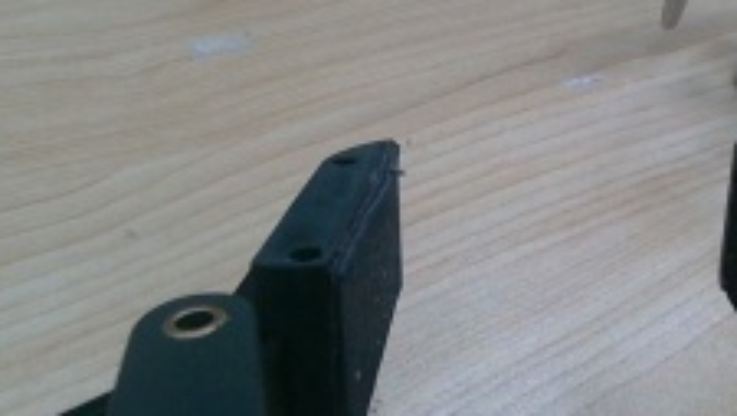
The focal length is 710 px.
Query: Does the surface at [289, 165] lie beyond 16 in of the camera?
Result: No.
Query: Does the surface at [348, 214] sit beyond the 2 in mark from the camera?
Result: Yes.
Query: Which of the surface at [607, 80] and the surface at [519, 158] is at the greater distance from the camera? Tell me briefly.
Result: I think the surface at [607, 80].
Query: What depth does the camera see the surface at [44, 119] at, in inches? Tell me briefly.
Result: About 9 in.
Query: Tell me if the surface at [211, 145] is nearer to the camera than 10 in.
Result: Yes.
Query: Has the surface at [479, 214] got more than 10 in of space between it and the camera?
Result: No.
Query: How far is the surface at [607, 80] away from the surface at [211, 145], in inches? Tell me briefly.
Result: That's roughly 5 in.
